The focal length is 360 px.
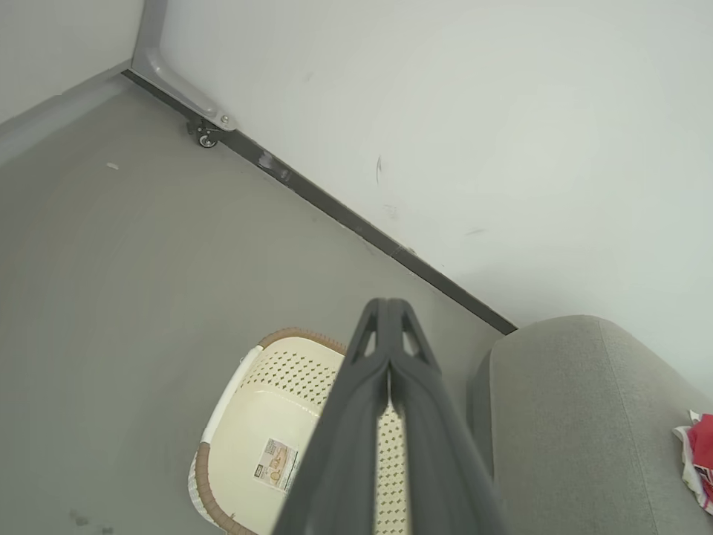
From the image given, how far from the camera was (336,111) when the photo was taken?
775 mm

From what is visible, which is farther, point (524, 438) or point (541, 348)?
point (541, 348)

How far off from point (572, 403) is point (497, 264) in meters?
0.43

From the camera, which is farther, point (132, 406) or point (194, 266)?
point (194, 266)

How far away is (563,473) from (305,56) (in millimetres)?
855

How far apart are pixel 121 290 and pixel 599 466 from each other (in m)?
0.76

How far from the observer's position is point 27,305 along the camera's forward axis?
0.50 m

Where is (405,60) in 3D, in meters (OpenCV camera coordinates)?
(0.092, -0.385, 0.679)

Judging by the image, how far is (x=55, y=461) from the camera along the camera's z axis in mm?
424

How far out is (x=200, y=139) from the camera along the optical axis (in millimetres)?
818

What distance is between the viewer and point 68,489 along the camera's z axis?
41.5cm

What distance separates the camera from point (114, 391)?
496 mm

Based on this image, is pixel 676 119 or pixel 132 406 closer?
pixel 132 406

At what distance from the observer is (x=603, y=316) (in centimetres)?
92.4

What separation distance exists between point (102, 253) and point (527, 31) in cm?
78.2

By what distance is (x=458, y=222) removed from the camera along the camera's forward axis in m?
0.87

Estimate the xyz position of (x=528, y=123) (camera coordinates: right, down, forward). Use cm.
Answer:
(33.5, -28.1, 68.2)

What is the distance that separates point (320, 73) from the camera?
734 mm

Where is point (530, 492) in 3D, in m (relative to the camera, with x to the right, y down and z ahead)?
(0.270, 0.351, 0.516)

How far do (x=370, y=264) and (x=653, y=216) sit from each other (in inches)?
25.59

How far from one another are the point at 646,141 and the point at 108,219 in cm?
97.4

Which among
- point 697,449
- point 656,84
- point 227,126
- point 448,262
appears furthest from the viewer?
point 448,262

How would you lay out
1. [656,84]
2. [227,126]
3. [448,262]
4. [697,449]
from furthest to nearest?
[448,262] > [227,126] > [656,84] > [697,449]
